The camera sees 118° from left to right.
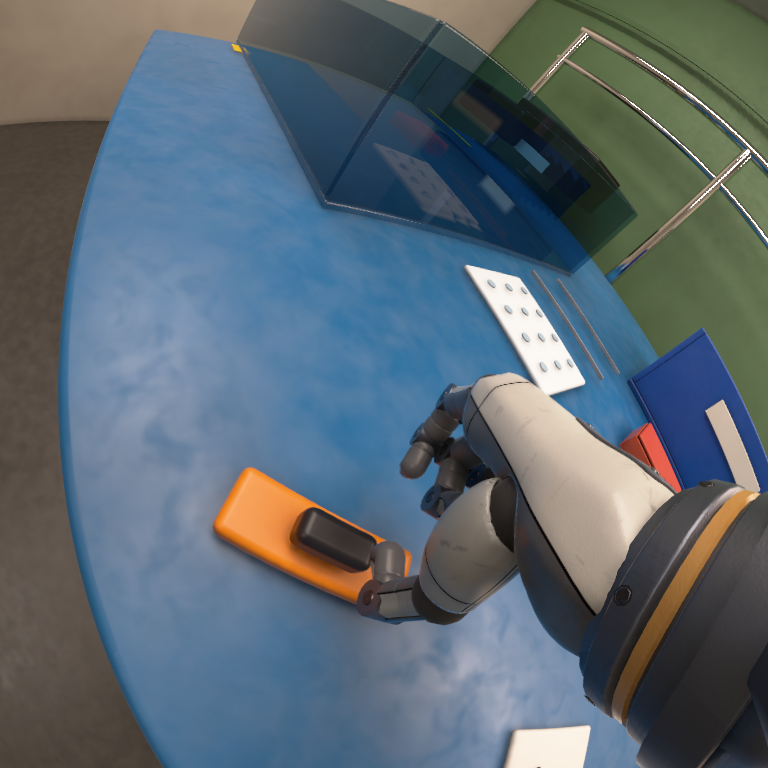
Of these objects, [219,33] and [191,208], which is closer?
[191,208]

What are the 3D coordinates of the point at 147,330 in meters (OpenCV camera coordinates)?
(-0.162, -0.037, 0.219)

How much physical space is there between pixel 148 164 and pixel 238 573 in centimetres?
40.2

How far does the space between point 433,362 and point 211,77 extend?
2.342 ft

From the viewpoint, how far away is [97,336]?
195mm

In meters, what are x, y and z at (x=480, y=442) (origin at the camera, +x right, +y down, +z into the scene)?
(0.031, 0.019, 0.117)

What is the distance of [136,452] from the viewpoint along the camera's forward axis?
0.585ft

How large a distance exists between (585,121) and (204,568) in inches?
94.81

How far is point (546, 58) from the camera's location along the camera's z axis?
1.55m

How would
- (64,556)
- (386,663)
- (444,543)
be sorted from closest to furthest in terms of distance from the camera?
1. (444,543)
2. (386,663)
3. (64,556)

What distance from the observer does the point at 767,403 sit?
1.03m

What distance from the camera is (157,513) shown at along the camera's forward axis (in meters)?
0.17

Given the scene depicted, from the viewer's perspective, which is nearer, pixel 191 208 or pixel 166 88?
pixel 191 208

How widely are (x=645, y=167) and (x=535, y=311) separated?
1.65m

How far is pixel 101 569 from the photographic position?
135 mm

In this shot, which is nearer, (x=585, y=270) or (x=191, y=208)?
(x=191, y=208)

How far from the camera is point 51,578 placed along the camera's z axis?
51.8cm

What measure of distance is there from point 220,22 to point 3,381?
1966 millimetres

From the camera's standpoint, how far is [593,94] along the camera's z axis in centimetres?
142.0

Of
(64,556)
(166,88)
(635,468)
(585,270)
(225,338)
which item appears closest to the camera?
(635,468)

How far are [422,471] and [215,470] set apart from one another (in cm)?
12.0

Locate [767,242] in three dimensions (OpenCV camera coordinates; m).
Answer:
(1.352, -0.499, 0.738)

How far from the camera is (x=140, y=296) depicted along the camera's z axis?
227mm
